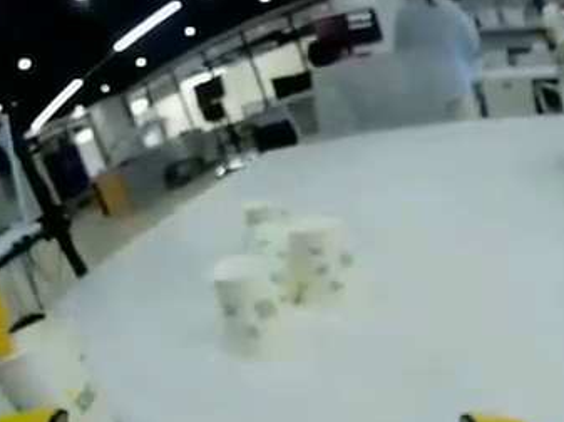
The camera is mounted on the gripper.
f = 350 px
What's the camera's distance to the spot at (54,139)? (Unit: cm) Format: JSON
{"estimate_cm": 478.8}
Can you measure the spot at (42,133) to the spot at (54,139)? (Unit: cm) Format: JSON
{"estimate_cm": 25.9}
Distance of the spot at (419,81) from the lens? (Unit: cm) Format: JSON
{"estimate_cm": 102.9}
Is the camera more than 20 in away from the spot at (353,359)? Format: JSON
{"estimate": false}
